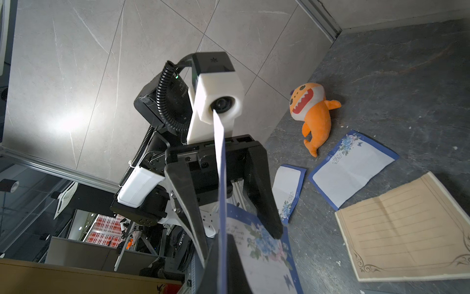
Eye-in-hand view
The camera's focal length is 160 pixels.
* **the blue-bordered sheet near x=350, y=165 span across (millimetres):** 116
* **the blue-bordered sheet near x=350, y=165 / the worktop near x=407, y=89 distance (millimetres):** 194
